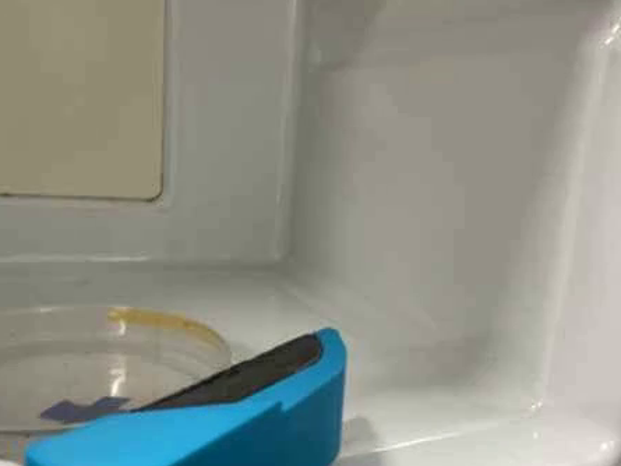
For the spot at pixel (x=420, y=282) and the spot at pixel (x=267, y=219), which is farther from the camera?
The spot at pixel (x=267, y=219).
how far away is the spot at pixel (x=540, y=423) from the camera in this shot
Looks like 202mm.
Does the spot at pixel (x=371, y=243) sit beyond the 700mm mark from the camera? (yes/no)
no
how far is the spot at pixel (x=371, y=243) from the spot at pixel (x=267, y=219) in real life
approx 105mm
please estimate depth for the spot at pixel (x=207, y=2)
Around 345mm.
